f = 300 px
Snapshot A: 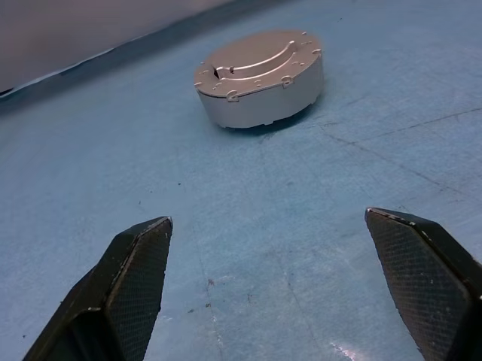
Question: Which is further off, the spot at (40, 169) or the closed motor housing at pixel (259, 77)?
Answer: the spot at (40, 169)

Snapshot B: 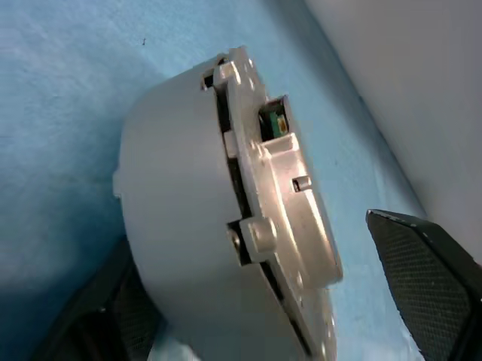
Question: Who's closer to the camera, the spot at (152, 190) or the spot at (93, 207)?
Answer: the spot at (152, 190)

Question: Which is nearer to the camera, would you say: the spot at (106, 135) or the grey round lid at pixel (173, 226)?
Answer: the grey round lid at pixel (173, 226)

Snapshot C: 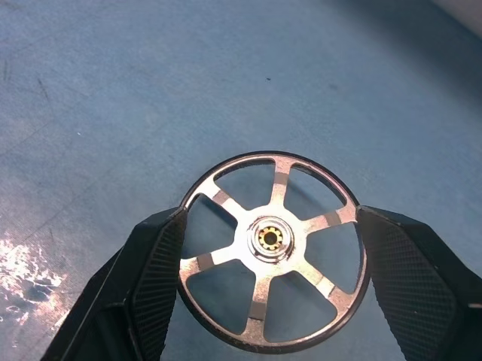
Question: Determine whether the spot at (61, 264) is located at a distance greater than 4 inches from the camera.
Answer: yes

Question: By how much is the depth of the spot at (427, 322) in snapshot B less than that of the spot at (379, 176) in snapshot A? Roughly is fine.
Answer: 4 inches

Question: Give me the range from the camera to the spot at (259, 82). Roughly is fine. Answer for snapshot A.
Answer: 8 inches

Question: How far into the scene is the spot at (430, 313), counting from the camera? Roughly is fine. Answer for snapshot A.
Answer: 3 inches

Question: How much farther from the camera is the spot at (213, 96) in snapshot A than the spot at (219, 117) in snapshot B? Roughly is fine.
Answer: 5 inches

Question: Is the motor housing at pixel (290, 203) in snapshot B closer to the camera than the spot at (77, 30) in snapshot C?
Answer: yes

